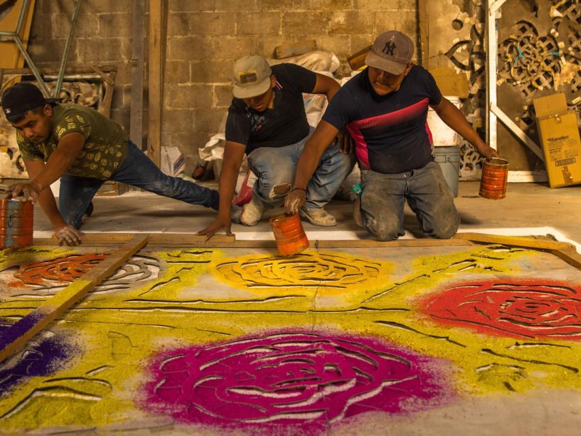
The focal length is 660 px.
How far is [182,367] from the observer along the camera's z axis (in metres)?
2.01

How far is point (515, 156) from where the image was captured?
20.1ft

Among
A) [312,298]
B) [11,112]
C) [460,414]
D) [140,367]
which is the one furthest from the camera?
[11,112]

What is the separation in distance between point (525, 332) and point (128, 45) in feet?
17.1

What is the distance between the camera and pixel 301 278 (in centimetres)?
293

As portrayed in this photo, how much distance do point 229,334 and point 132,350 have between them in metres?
0.33

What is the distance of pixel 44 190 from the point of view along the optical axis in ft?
11.7

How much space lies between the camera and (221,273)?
3.03 meters

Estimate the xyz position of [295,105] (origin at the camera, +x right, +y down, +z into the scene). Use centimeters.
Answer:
(3, -67, 393)

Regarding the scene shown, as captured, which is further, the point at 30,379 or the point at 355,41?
the point at 355,41

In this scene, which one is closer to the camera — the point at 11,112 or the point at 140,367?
the point at 140,367

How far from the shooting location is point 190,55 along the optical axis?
21.0 ft

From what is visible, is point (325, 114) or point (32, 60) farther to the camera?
point (32, 60)

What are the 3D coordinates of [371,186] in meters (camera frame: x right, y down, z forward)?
(0.45, -0.18, 3.64)

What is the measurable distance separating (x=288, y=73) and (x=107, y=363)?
2.24 meters

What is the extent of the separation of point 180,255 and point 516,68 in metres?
4.04

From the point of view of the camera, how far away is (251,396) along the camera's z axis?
71.5 inches

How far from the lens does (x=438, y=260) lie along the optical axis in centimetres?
315

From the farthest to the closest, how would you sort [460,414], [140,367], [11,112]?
[11,112] → [140,367] → [460,414]

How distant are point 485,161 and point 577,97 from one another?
9.70 ft

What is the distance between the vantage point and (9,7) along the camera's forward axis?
20.7ft

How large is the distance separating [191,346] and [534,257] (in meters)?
1.79

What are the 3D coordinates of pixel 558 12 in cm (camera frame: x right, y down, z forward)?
(241, -184, 586)
